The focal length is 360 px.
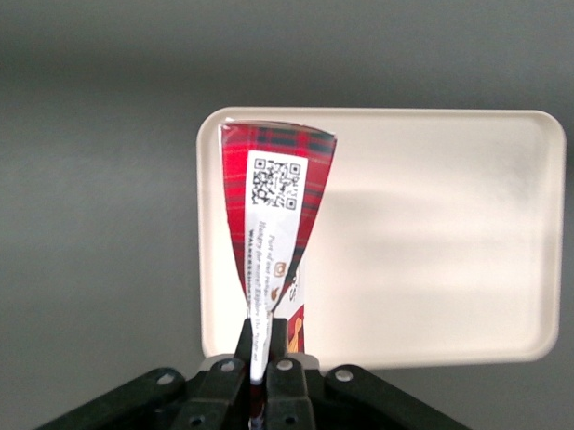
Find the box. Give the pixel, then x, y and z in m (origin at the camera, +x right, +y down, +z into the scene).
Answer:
(273, 199), at (-0.004, -0.005, 0.112)

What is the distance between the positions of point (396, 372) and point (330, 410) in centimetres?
31.8

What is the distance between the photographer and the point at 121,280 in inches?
14.40

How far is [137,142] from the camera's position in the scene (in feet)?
1.178

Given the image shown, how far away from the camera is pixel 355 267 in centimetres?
37.4

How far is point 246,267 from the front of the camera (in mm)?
115

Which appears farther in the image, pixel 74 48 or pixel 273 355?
pixel 74 48

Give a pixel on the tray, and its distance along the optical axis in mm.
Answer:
(435, 241), 377 mm

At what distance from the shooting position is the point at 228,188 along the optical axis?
118mm

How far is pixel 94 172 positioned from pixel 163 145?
0.073 metres

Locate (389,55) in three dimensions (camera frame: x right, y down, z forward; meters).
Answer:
(0.105, -0.163, 0.368)

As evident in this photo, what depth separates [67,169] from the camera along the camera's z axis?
0.356 metres

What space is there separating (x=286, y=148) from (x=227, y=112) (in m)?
0.266

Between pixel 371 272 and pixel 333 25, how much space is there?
0.255m

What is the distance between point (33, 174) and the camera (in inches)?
13.97

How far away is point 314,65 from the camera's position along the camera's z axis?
1.196 ft

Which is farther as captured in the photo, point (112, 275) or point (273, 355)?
point (112, 275)

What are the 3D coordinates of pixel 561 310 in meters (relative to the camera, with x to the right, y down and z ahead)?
(0.297, 0.104, 0.385)

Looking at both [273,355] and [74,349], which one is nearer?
[273,355]
